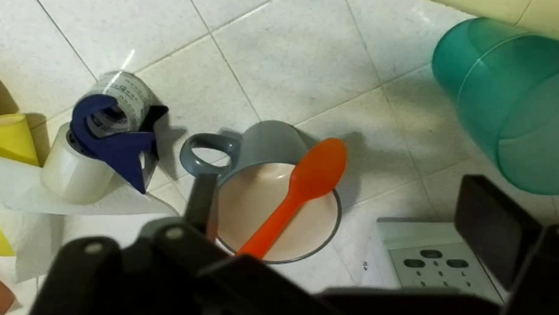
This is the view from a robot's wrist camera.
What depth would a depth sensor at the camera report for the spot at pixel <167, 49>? 366 millimeters.
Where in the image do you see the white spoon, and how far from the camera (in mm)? Not in this picture.
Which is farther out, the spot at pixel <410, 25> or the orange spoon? The spot at pixel <410, 25>.
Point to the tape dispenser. <118, 149>
